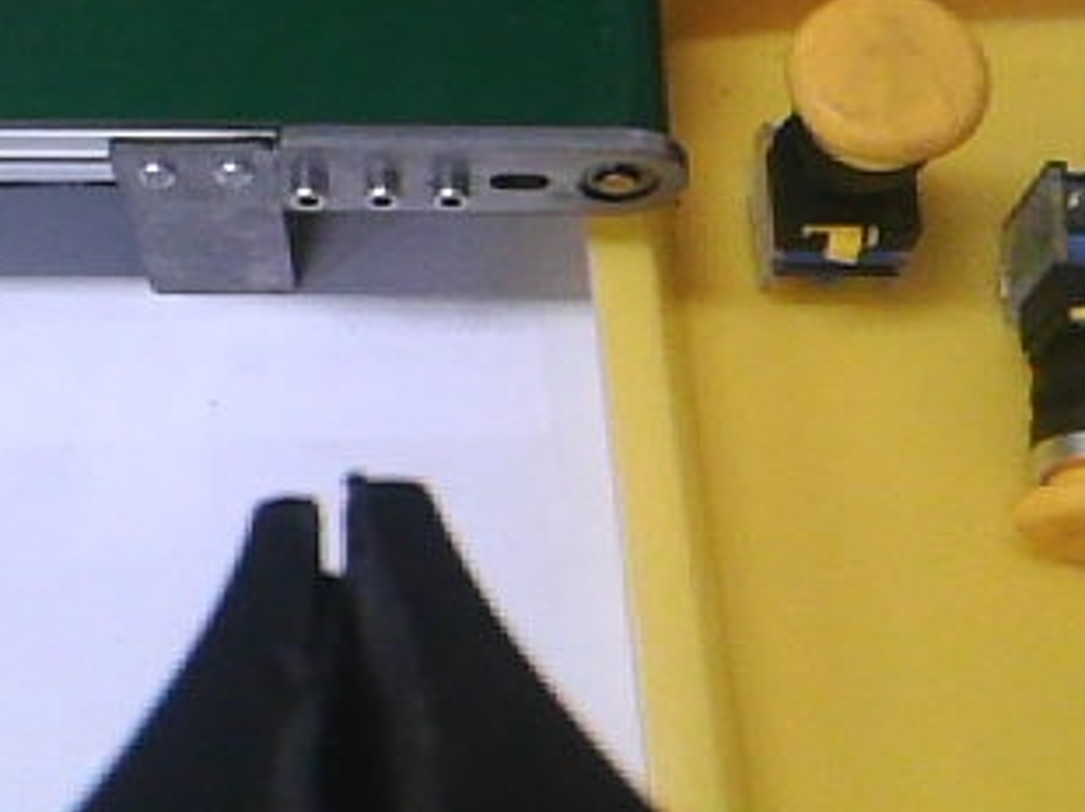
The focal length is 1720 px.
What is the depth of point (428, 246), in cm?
40.6
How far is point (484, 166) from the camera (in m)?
0.342
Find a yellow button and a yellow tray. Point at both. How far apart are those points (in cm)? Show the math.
Yellow button: pixel (887, 75), depth ≈ 33.1 cm
Yellow tray: pixel (1065, 799), depth ≈ 33.8 cm
Offset across the image ≈ 14.5 cm
Depth offset = 33.8 - 33.1 = 0.7 cm
Distance = √(offset across the image² + depth offset²) = √(14.5² + 0.7²) = 14.5 cm
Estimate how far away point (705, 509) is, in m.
0.368
